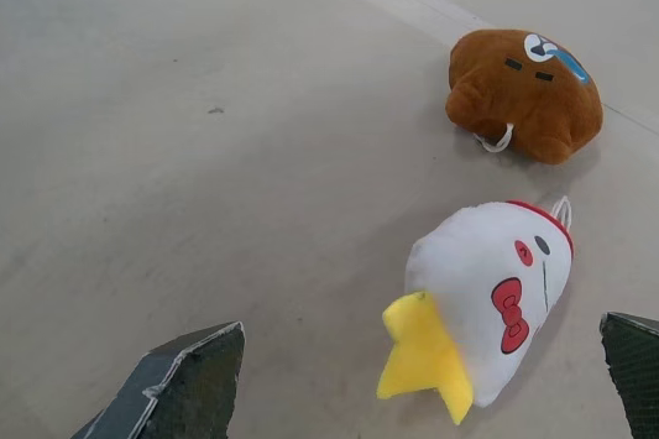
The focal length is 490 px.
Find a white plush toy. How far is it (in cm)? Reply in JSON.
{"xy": [486, 277], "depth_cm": 16.6}
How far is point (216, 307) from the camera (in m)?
0.19
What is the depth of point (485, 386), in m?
0.17
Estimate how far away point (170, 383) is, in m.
0.07
